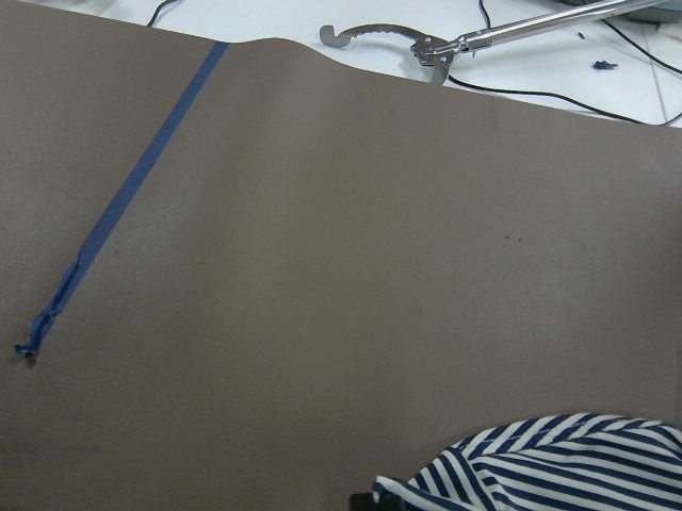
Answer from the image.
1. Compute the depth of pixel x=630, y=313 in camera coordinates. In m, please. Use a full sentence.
Along the camera's viewing axis, pixel x=630, y=313 is 0.254m out.
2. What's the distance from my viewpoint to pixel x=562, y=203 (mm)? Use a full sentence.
From where the picture was taken, pixel x=562, y=203 is about 294mm away.
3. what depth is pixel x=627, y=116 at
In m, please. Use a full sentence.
The z-distance from the camera to pixel x=627, y=116 is 0.517m.
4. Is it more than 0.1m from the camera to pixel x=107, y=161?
Yep.
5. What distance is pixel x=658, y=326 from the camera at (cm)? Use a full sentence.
From the viewpoint of this photo, pixel x=658, y=326 is 25.1cm away.
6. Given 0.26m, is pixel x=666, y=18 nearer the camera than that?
Nope.
